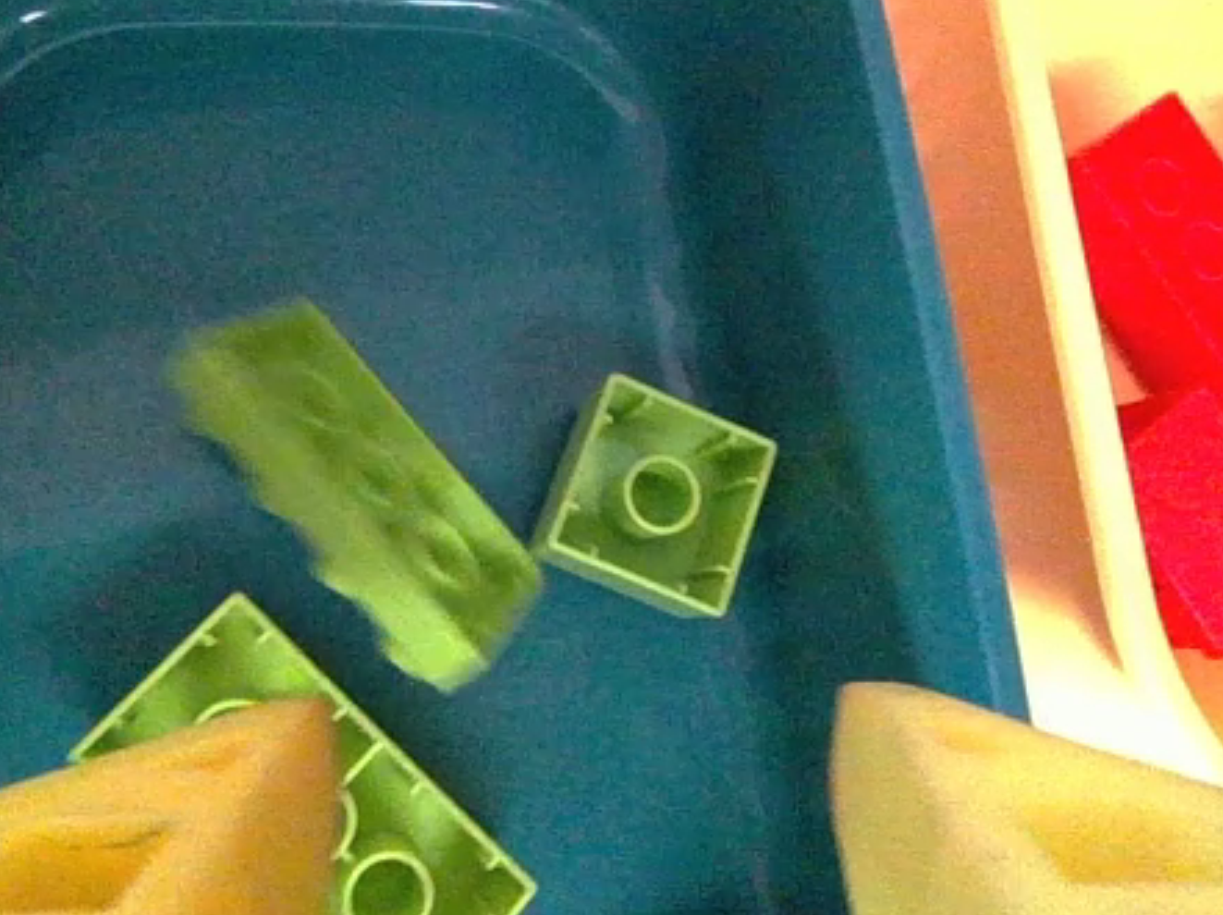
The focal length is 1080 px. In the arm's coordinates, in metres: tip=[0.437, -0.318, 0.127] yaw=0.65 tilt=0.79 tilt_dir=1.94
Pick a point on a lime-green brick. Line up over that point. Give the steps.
Lime-green brick: at (658, 489)
Spot straight below the gripper: (427, 716)
Offset right in the picture ≈ 0.035 m
Offset up in the picture ≈ 0.036 m
Picture right, in the arm's axes = (cos(yaw), sin(yaw)) = (cos(0.65), sin(0.65)) = (0.796, 0.605)
Picture up, in the arm's axes = (-sin(yaw), cos(yaw)) = (-0.605, 0.796)
Move = offset right × picture right + offset up × picture up = 0.035 × (0.796, 0.605) + 0.036 × (-0.605, 0.796) = (0.006, 0.050) m
Goal = tip + move = (0.437, -0.318) + (0.006, 0.050) = (0.443, -0.268) m
Distance to move = √(0.006² + 0.050²) = 0.050 m
Lined up to begin with (within 0.02 m)? 0.050 ≥ 0.02, so no
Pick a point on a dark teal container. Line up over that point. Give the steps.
Dark teal container: at (109, 18)
Spot straight below the gripper: (427, 716)
Offset right in the picture ≈ -0.063 m
Offset up in the picture ≈ 0.121 m
Picture right, in the arm's axes = (cos(yaw), sin(yaw)) = (cos(0.65), sin(0.65)) = (0.796, 0.605)
Picture up, in the arm's axes = (-sin(yaw), cos(yaw)) = (-0.605, 0.796)
Move = offset right × picture right + offset up × picture up = -0.063 × (0.796, 0.605) + 0.121 × (-0.605, 0.796) = (-0.123, 0.058) m
Goal = tip + move = (0.437, -0.318) + (-0.123, 0.058) = (0.314, -0.260) m
Distance to move = √((-0.123)² + 0.058²) = 0.136 m
Lined up to begin with (within 0.02 m)? 0.136 ≥ 0.02, so no
